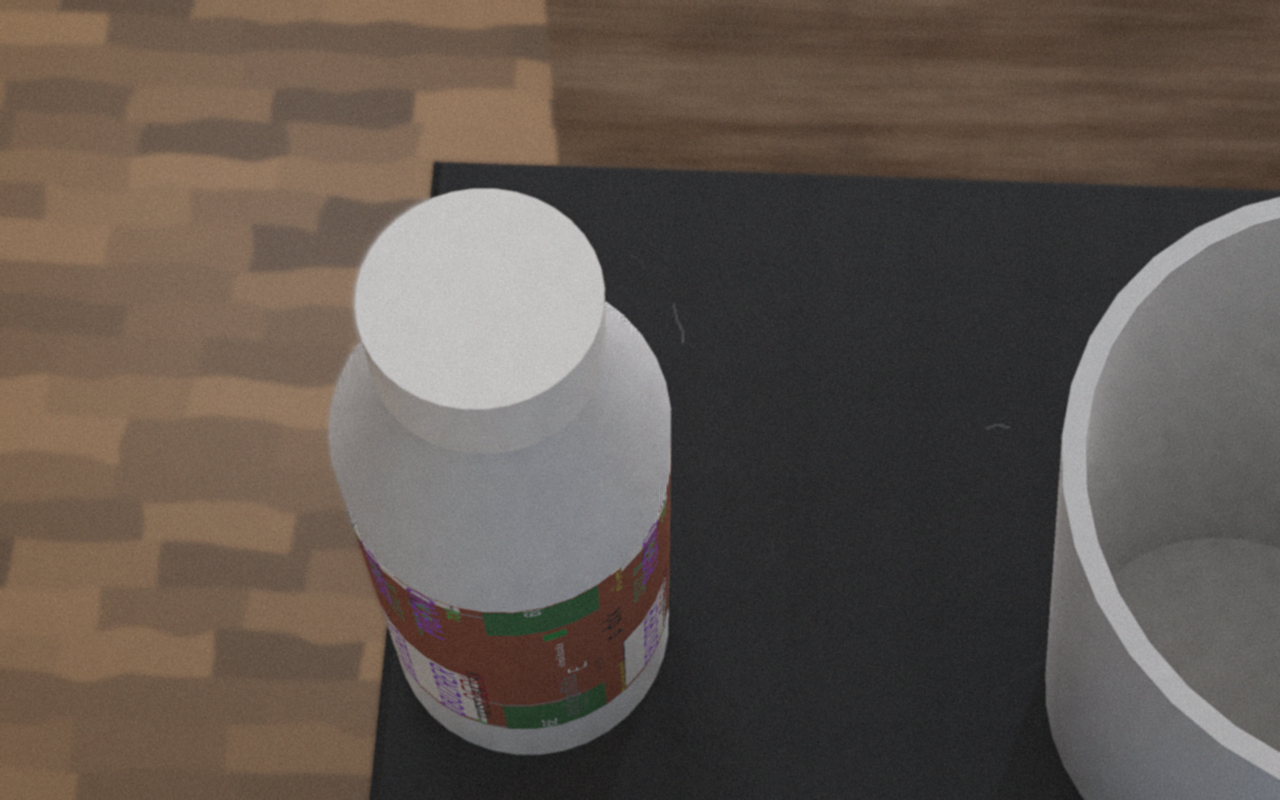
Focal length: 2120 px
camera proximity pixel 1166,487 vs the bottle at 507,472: The bottle at 507,472.
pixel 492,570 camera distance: 275 millimetres.
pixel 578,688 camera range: 323 millimetres.
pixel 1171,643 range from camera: 353 millimetres.
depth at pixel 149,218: 1343 millimetres.
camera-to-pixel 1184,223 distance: 392 millimetres.
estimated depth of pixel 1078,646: 290 millimetres.
